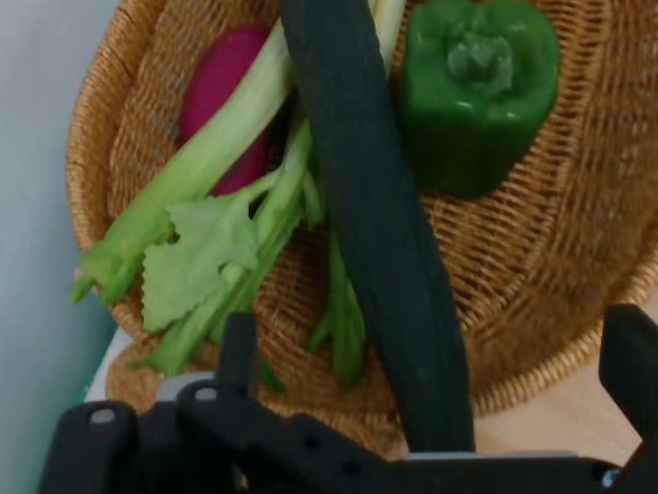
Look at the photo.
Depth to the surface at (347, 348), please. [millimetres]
It's about 340 millimetres away.

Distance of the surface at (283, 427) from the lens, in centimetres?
It's 12.1 centimetres away.

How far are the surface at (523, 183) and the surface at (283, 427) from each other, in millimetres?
282 millimetres

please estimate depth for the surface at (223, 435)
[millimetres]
Somewhere near 121 millimetres.

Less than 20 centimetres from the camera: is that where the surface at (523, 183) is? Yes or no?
No

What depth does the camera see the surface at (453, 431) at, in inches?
It's 9.8 inches away.

